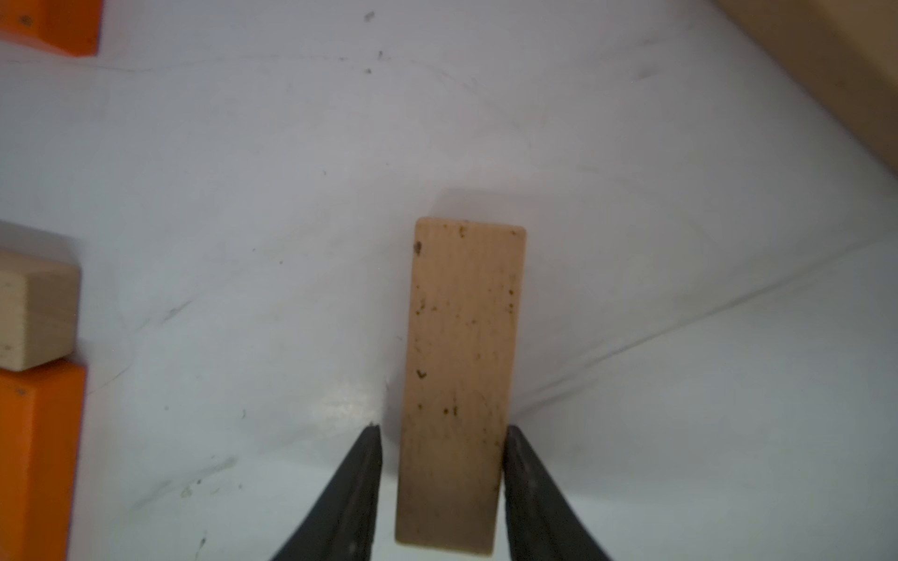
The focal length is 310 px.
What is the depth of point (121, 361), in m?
0.10
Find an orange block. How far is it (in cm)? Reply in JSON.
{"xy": [73, 26], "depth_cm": 8.5}
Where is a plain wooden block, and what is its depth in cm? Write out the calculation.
Position in the image: (435, 472)
Endpoints: (405, 380), (510, 391)
Apparent size = sqrt((510 - 405)**2 + (391 - 380)**2) = 106 px
True size ~ 2.6 cm
Distance = focal length * true size / apparent size = 310 * 2.6 / 106 = 7.6 cm
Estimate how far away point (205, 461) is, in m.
0.10
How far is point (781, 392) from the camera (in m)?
0.09
